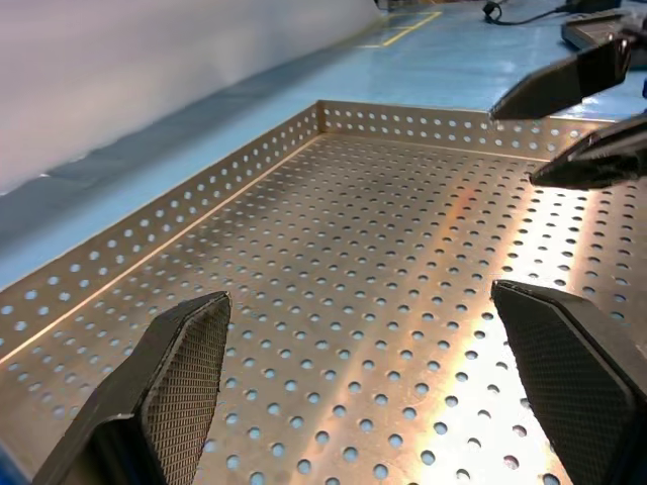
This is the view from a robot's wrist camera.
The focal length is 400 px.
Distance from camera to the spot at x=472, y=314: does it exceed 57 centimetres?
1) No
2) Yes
1
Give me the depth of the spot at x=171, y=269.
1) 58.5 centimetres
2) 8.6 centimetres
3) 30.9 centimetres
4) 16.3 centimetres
3
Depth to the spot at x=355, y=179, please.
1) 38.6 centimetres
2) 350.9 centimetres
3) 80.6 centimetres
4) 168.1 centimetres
1
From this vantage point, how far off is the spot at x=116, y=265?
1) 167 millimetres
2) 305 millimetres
2
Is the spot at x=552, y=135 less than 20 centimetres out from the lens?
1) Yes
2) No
2
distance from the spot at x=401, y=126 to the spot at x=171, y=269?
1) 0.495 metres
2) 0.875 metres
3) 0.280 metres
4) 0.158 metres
3
